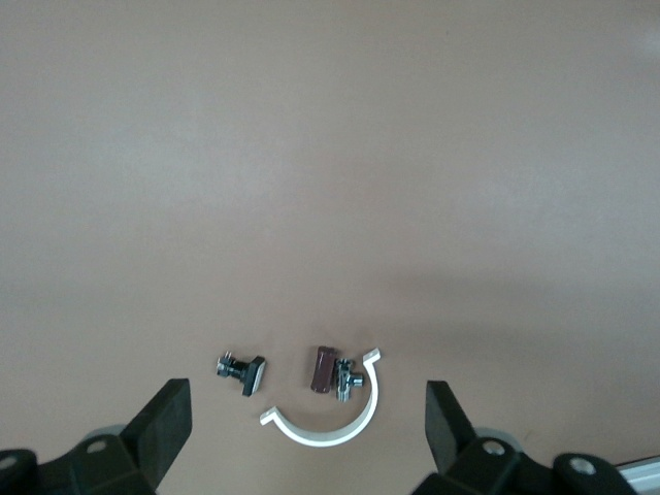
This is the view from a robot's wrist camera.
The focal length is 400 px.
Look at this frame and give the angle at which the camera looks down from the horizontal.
85 degrees
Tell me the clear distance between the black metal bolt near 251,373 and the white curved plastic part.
37 mm
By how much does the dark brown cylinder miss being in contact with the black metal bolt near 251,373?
70 mm
